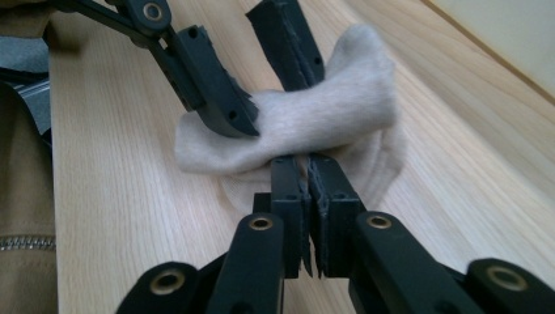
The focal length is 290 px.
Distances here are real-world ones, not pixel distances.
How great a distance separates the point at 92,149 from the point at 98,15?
95mm

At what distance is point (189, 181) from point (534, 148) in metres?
0.158

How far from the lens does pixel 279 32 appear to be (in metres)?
0.108

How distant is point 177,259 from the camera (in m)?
0.118

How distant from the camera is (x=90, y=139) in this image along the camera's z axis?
15.5 cm

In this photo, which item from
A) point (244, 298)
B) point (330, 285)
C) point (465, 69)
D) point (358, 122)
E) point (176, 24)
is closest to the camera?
point (244, 298)

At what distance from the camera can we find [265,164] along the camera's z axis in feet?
0.309

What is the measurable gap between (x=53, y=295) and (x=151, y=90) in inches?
4.66

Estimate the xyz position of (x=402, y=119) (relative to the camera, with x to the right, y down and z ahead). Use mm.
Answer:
(62, -18, 140)

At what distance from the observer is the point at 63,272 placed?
120 millimetres

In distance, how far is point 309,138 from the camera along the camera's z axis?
3.31 inches

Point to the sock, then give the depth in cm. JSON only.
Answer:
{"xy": [327, 118], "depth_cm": 8.0}

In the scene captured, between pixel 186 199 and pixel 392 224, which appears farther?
pixel 186 199

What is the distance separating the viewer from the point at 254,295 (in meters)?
0.045

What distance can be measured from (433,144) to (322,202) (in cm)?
8.9

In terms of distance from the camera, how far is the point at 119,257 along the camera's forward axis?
0.121 metres

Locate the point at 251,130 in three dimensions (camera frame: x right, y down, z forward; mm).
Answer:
(-8, -8, 91)

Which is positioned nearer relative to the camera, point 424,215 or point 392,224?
point 392,224
